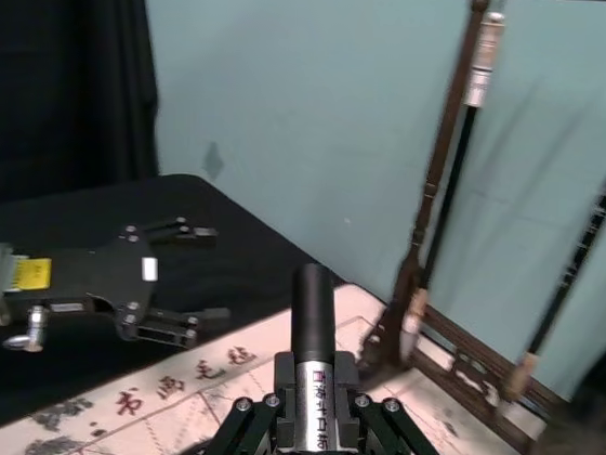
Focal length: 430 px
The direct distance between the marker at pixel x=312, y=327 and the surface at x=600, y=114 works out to 28.0 cm.
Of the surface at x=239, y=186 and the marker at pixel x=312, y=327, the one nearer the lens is the marker at pixel x=312, y=327.
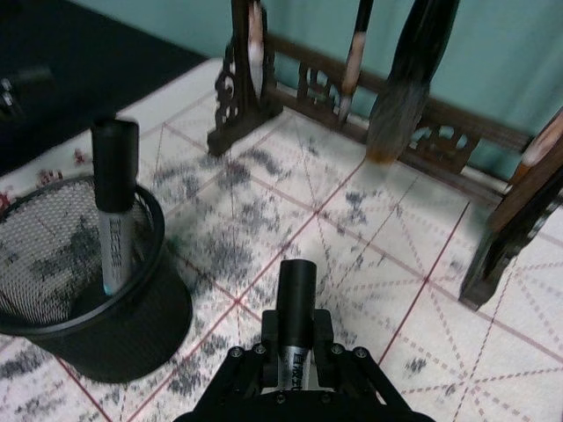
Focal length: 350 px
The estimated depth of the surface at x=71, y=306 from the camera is 23.6 cm.
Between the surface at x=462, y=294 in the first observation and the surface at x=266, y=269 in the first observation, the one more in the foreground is the surface at x=462, y=294 in the first observation.
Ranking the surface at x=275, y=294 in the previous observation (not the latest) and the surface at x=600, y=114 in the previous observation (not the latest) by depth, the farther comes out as the surface at x=275, y=294 in the previous observation (not the latest).
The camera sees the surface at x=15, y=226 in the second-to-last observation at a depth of 58.1 cm.
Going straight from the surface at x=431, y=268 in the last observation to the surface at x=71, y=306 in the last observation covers 25.8 cm.
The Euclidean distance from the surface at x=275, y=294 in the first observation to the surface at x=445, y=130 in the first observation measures 29.7 cm.
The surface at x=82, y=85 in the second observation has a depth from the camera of 40.2 cm.
